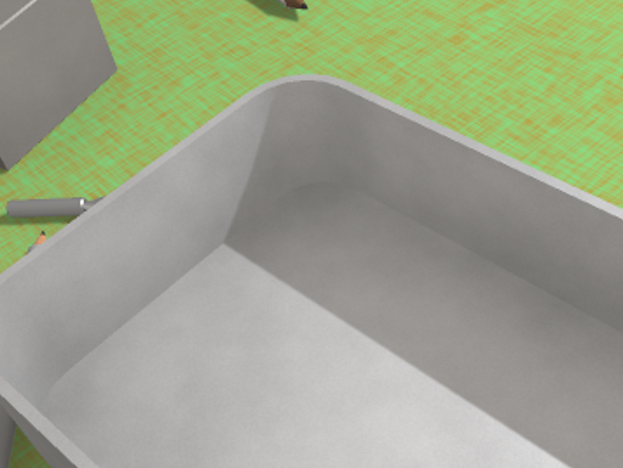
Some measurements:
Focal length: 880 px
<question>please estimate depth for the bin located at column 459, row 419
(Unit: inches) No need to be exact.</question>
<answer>11 inches</answer>
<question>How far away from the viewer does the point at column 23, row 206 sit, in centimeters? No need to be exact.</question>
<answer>36 centimeters</answer>
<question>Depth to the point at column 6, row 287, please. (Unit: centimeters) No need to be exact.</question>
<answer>27 centimeters</answer>
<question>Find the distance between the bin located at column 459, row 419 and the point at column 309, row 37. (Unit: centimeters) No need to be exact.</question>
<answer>22 centimeters</answer>
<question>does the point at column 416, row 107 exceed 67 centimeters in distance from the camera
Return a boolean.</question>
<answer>False</answer>
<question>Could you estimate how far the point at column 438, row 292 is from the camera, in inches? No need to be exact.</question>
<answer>12 inches</answer>
